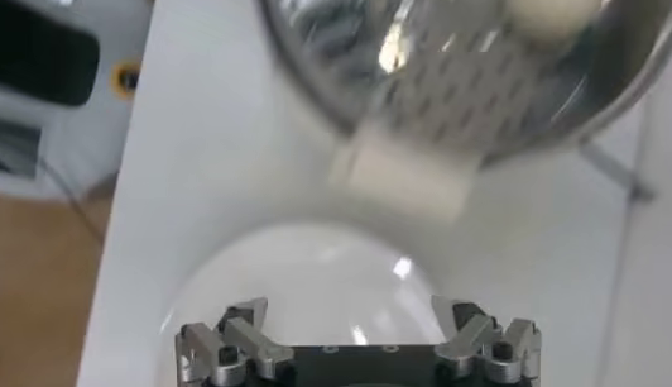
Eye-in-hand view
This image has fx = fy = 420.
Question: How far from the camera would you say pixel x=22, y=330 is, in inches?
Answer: ~44 in

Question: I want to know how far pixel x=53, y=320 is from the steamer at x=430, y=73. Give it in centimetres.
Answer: ~125 cm

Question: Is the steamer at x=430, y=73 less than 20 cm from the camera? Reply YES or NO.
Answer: NO

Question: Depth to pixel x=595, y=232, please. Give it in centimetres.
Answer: ~50 cm

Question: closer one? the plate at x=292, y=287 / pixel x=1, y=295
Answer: The plate at x=292, y=287

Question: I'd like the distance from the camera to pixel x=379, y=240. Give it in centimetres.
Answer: ~46 cm

